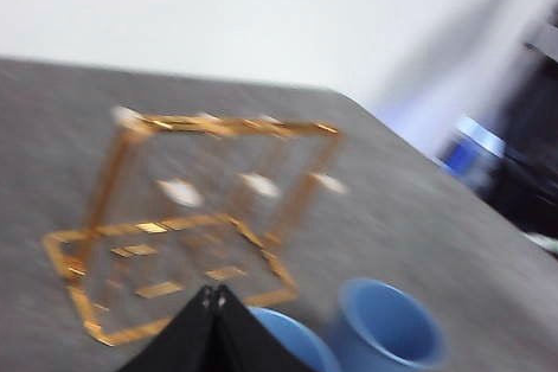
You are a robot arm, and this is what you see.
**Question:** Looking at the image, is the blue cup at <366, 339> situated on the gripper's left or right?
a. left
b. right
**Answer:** b

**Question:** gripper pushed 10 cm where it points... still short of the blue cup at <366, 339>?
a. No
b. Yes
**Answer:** b

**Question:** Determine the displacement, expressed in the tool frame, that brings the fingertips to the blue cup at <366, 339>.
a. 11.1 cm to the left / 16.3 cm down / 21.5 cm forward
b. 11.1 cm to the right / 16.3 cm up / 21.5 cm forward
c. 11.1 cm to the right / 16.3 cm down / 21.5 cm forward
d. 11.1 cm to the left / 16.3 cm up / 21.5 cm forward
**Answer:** c

